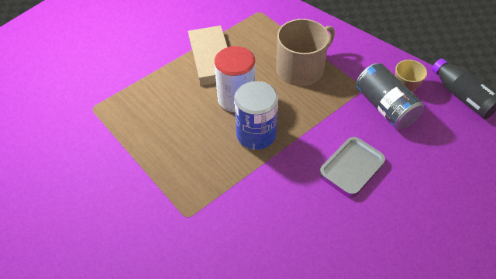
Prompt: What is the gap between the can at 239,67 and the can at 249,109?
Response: 22 millimetres

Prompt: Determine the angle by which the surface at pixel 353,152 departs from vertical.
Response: 90°

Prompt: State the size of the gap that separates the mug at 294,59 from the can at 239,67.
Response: 66 millimetres

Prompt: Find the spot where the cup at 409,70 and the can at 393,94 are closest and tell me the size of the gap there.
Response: 7 millimetres

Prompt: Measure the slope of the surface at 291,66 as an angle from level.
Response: 90°

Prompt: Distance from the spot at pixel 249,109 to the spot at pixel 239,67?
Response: 97 millimetres

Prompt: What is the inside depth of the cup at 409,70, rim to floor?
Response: 40 millimetres

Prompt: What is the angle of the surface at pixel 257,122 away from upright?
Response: 0°

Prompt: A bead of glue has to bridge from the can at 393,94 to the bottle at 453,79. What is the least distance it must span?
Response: 87 millimetres

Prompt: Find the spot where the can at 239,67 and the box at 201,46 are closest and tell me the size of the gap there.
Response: 15 millimetres

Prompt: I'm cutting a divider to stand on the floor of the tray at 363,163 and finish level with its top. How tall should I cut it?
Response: 8 millimetres

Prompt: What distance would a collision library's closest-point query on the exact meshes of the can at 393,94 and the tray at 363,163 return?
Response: 58 millimetres

